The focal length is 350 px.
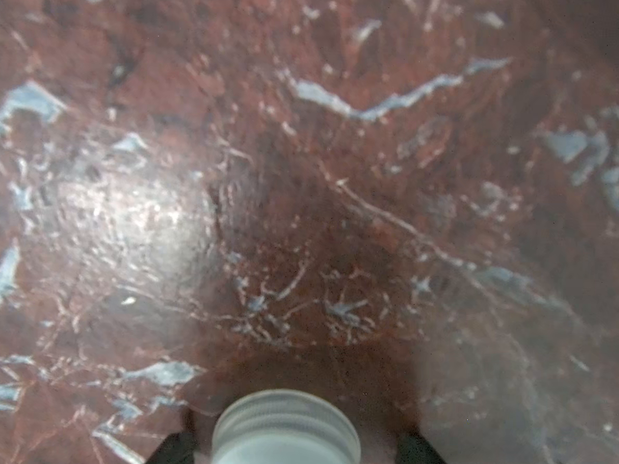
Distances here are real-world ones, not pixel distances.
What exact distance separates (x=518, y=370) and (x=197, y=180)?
85mm

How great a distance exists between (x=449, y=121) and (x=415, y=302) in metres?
0.036

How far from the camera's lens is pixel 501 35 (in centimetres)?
6.3

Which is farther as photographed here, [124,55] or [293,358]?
[293,358]

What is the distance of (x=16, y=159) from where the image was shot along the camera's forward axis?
70 mm

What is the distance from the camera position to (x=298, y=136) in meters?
0.068

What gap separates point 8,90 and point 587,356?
5.30 inches

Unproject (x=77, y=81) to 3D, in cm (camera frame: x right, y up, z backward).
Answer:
(-4.4, 2.6, -6.5)

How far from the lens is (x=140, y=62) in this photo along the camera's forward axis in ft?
0.211

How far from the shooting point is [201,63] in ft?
0.211

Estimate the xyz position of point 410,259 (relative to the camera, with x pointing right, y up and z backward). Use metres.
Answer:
(0.021, -0.006, -0.076)

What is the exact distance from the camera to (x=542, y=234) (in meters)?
0.074

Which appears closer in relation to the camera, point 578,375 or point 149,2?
point 149,2

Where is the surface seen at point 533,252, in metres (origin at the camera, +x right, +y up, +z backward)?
(0.046, -0.004, -0.075)

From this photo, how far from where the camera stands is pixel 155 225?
74mm

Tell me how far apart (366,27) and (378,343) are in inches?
2.42

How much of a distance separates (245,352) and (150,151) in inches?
1.90

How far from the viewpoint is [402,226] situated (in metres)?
0.074

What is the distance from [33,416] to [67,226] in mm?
60

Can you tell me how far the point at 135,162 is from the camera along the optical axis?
70 mm
